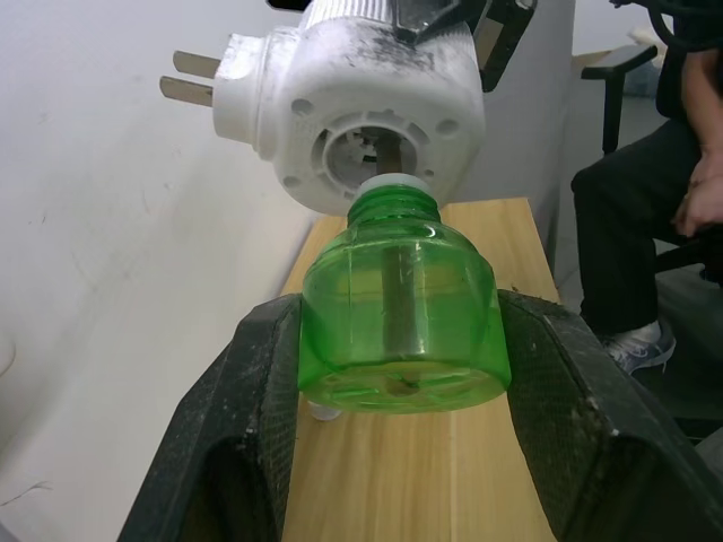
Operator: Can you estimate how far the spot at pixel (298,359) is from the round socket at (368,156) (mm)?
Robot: roughly 66 mm
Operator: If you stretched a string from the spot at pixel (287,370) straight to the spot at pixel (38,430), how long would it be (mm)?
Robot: roughly 227 mm
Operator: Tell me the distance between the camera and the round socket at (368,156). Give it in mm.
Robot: roughly 129 mm
